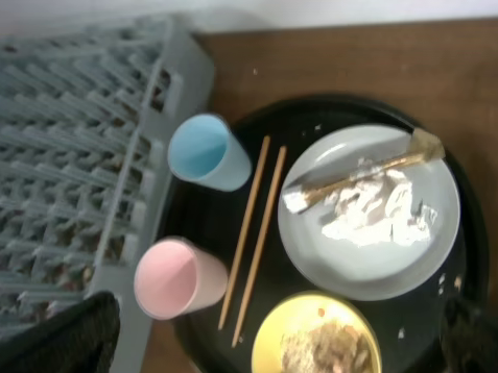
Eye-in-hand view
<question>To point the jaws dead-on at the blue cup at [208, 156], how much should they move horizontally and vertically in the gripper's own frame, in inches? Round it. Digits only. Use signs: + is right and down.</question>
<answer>[-3, 3]</answer>
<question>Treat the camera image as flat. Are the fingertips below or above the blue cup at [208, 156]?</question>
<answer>below</answer>
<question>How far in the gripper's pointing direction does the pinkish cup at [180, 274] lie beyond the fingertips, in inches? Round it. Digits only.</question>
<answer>9</answer>
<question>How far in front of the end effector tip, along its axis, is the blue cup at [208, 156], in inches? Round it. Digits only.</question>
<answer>12</answer>
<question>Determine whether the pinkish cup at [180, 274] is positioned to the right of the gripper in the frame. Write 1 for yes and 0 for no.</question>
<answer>0</answer>
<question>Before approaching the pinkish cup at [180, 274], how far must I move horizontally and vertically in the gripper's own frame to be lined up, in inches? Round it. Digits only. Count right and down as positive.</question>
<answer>[-4, 7]</answer>
